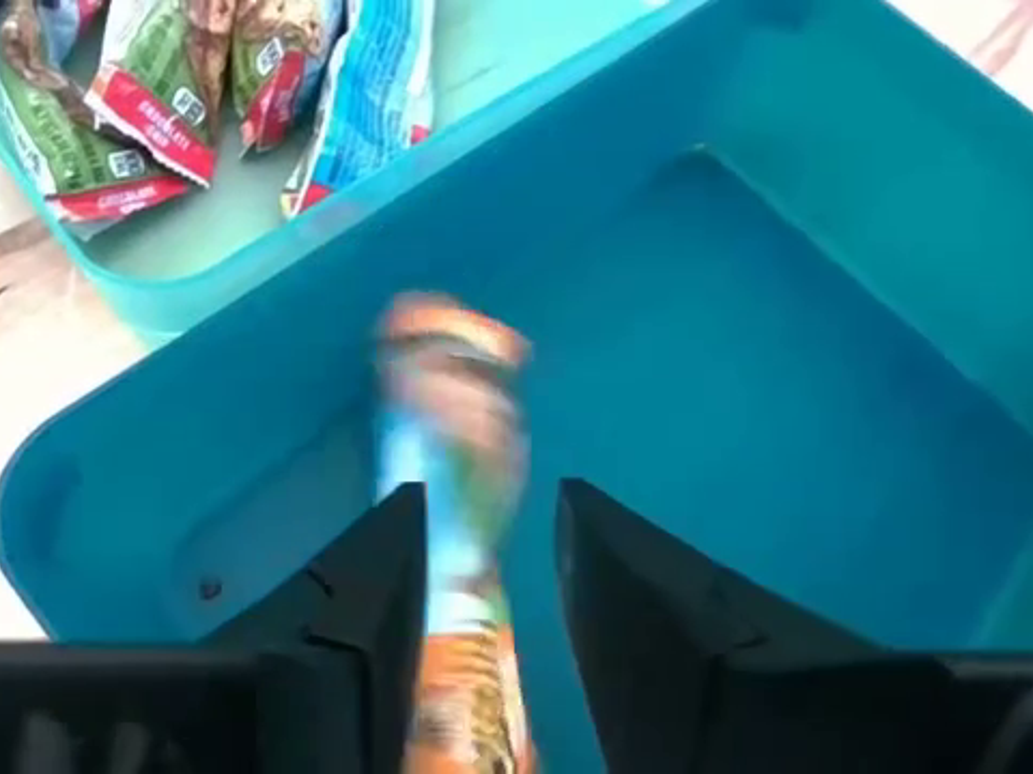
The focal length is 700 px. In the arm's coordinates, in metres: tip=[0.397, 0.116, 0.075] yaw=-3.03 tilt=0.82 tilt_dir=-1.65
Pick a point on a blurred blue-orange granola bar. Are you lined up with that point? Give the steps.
Blurred blue-orange granola bar: at (446, 465)
Going straight down, the gripper lands at: (444, 570)
Offset right in the image ≈ 0.002 m
Offset up in the image ≈ 0.024 m
Image right, in the arm's axes = (cos(yaw), sin(yaw)) = (cos(-3.03), sin(-3.03)) = (-0.994, -0.111)
Image up, in the arm's axes = (-sin(yaw), cos(yaw)) = (0.111, -0.994)
Move = offset right × image right + offset up × image up = 0.002 × (-0.994, -0.111) + 0.024 × (0.111, -0.994) = (0.001, -0.024) m
Goal = tip + move = (0.397, 0.116) + (0.001, -0.024) = (0.398, 0.092) m
Distance to move = √(0.001² + (-0.024)²) = 0.024 m
Lined up (within 0.02 m)? 0.024 ≥ 0.02, so no
